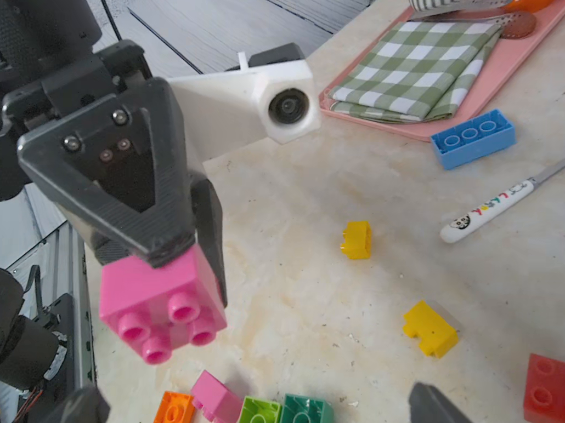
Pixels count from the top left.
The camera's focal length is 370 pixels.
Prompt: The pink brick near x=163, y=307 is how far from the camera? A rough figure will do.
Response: 109 millimetres, roughly.

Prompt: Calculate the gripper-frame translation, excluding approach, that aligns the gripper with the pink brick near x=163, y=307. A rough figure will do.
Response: You'd go 29 millimetres to the left and 9 millimetres up.

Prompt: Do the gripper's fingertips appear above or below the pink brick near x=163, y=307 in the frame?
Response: In the frame, the gripper's fingertips are below the pink brick near x=163, y=307.

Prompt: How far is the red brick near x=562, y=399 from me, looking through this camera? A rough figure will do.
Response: Its depth is about 202 millimetres.

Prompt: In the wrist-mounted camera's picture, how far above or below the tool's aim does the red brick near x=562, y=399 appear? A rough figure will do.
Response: Offset is 100 millimetres down.

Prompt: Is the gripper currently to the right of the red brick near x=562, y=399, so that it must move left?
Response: no

